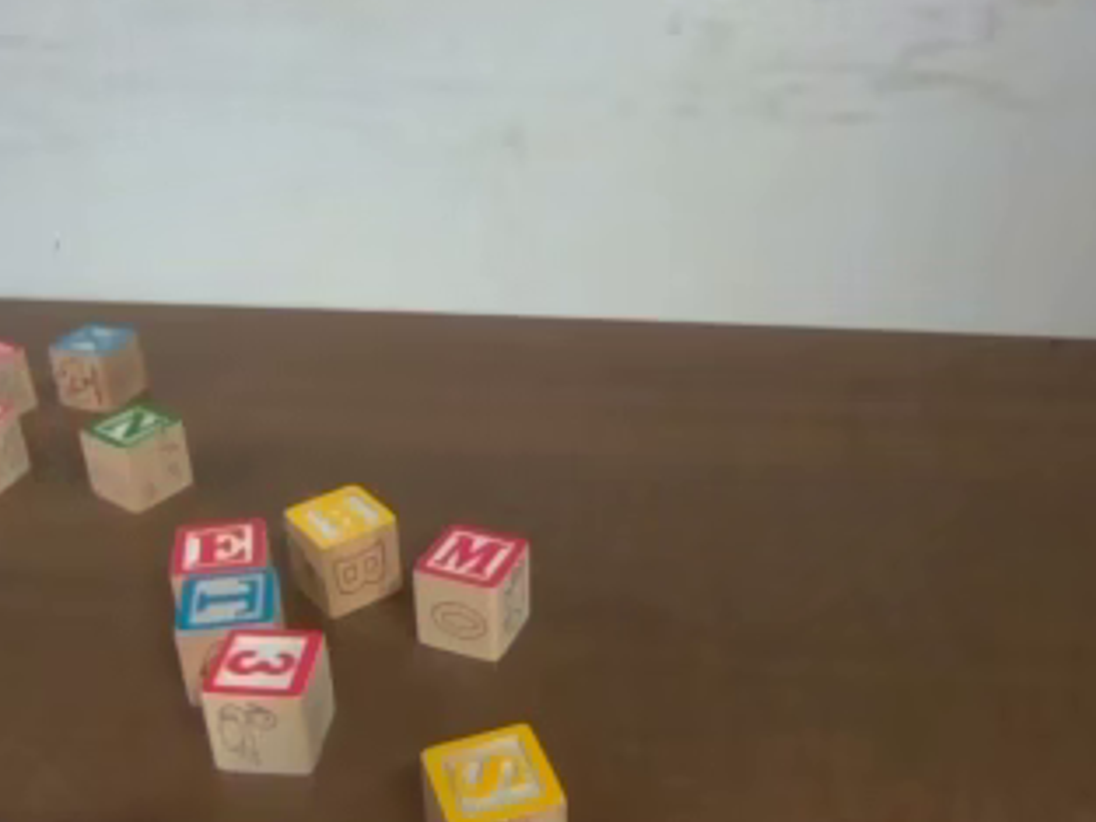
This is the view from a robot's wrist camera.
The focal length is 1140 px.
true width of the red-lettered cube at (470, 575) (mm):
40
